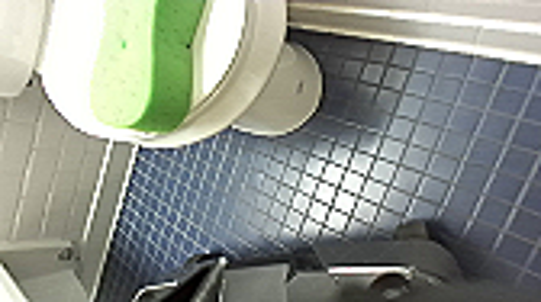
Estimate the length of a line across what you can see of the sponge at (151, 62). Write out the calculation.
Real span ≈ 11.3 cm
Endpoints: (98, 55), (191, 68)
Apparent span = √((191 - 98)² + (68 - 55)²) = 94 px
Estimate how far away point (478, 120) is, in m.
0.571
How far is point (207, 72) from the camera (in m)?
0.336
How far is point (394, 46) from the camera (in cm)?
65.6
